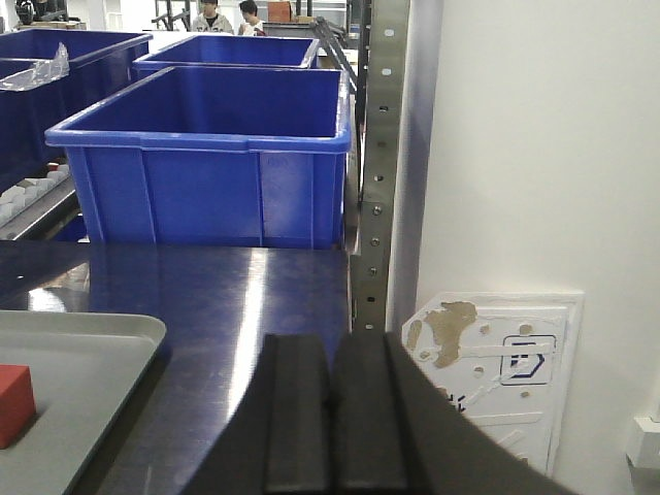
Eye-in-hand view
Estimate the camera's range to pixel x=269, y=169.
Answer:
Approximately 60.2 cm
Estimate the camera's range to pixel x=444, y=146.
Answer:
Approximately 80.6 cm
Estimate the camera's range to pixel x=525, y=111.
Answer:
Approximately 78.2 cm
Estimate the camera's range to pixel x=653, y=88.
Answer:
Approximately 76.8 cm
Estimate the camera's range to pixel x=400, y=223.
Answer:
Approximately 95.7 cm
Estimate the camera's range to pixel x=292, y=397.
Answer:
Approximately 8.9 cm
